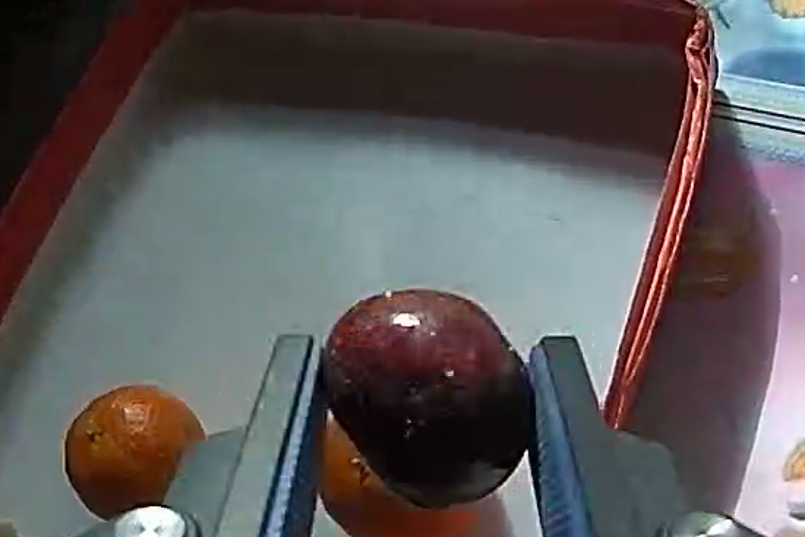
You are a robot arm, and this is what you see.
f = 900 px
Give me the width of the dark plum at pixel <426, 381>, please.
Roughly 2.4cm.
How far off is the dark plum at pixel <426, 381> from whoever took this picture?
Roughly 10.8cm.
